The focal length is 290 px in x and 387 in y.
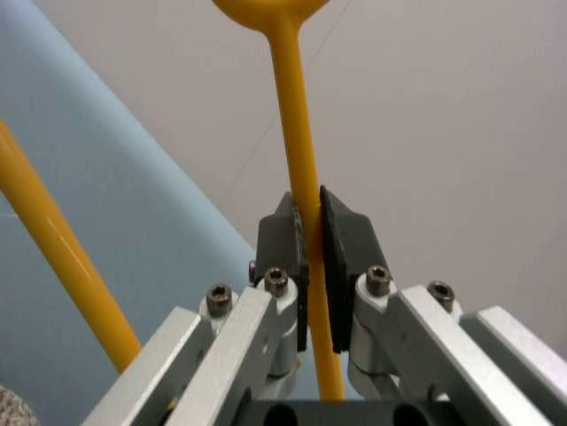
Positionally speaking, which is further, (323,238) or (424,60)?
(424,60)

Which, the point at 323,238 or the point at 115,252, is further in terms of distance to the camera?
the point at 115,252

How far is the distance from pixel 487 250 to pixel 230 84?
590 mm

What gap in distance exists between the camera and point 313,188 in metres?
0.121

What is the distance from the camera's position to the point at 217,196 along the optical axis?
0.647m

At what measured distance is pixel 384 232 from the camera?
57.5 cm

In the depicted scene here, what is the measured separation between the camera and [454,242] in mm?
573

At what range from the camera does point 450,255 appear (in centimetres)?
57.0

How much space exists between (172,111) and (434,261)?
607 millimetres

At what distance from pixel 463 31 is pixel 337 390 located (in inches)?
26.75

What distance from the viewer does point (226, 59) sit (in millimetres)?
637

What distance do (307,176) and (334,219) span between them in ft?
0.058

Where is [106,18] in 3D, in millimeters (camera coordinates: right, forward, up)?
(-401, 650, 336)

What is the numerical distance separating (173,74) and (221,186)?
220mm

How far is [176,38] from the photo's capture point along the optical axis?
64.4 cm

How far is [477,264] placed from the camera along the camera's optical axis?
563 mm

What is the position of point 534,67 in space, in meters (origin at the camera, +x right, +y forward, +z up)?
(0.519, 0.585, 0.226)

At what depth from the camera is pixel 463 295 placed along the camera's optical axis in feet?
1.857

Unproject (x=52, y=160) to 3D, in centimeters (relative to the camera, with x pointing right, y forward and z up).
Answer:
(-41.4, 51.4, 7.3)

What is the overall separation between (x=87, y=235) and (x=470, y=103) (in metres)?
0.763
